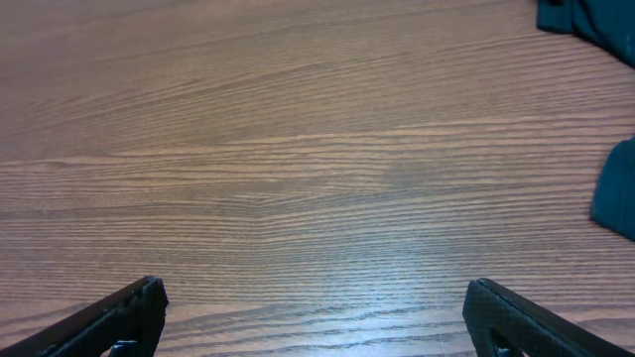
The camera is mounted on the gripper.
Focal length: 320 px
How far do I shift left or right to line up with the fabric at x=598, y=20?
Maybe 27.1 centimeters to the right.
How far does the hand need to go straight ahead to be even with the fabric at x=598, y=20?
27.2 centimeters along the approach axis.
